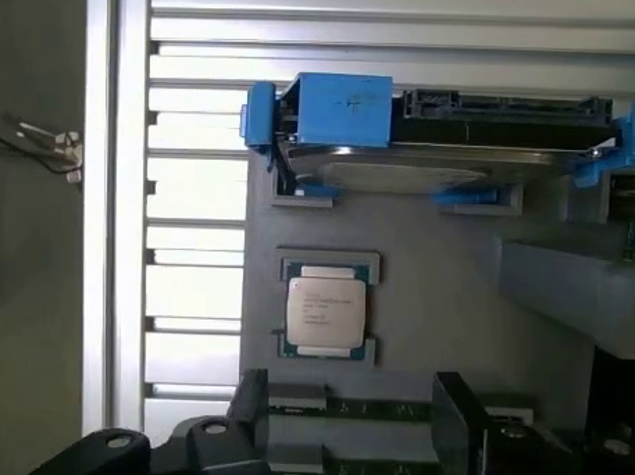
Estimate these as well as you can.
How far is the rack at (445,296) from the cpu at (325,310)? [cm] 6.9cm
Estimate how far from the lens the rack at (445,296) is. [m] 0.309m
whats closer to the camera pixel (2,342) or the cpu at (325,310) the cpu at (325,310)
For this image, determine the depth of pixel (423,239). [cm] 30.7cm
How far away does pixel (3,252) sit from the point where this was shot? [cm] 112.9cm
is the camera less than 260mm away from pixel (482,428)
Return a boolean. true
